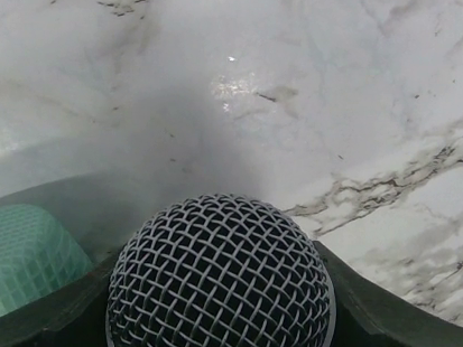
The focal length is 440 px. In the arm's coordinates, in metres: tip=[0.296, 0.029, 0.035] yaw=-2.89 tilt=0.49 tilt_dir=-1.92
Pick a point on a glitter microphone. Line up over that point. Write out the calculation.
Glitter microphone: pixel (221, 317)
Spot straight below the gripper: (224, 251)
Gap right in the picture ~ -0.014 m
Gap up in the picture ~ 0.019 m (measured in the arm's xy plane; from this camera angle, the point appears below the landing spot)
Picture right, in the arm's axes = (cos(yaw), sin(yaw)) = (cos(-2.89), sin(-2.89)) = (-0.969, -0.249)
Picture up, in the arm's axes = (-sin(yaw), cos(yaw)) = (0.249, -0.969)
Move = gap right * picture right + gap up * picture up = -0.014 * (-0.969, -0.249) + 0.019 * (0.249, -0.969) = (0.018, -0.015) m
Goal = tip + move = (0.296, 0.029) + (0.018, -0.015) = (0.314, 0.014) m
Length of the move = sqrt(0.018**2 + (-0.015)**2) = 0.023 m
Lined up before the move (within 0.02 m)? 0.023 >= 0.02, so no
